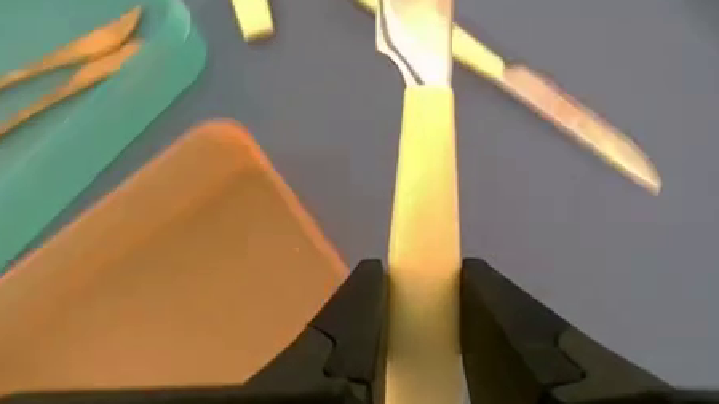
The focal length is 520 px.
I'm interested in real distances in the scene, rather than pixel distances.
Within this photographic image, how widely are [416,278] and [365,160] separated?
7.76 inches

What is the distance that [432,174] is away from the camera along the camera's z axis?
0.101 metres

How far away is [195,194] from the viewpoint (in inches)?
11.25

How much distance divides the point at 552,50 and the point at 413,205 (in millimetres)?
225

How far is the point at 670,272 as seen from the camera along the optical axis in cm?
26.8

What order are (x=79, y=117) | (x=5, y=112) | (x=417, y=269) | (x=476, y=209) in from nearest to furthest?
(x=417, y=269) → (x=79, y=117) → (x=476, y=209) → (x=5, y=112)

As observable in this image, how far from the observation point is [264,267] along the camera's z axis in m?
0.292

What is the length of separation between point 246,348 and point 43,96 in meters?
0.194

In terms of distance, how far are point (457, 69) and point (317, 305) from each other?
15.4 centimetres

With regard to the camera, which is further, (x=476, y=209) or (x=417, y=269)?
(x=476, y=209)

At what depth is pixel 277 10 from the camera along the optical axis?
0.304 meters

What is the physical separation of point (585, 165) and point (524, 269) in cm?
6.6

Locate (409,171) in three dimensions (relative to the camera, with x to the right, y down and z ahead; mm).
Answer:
(10, -6, 102)

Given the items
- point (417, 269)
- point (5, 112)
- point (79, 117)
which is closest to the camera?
point (417, 269)

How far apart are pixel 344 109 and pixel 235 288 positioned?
0.118 metres

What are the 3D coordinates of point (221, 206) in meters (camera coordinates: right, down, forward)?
(-0.079, 0.003, 0.297)

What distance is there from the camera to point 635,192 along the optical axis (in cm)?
27.3

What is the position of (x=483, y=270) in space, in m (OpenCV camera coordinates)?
(0.024, 0.013, 0.098)

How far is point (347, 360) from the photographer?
0.211 feet

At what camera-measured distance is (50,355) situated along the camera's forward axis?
30.1 cm

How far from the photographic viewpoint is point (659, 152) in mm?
274

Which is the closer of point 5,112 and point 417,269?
point 417,269

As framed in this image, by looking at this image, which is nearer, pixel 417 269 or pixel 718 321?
pixel 417 269
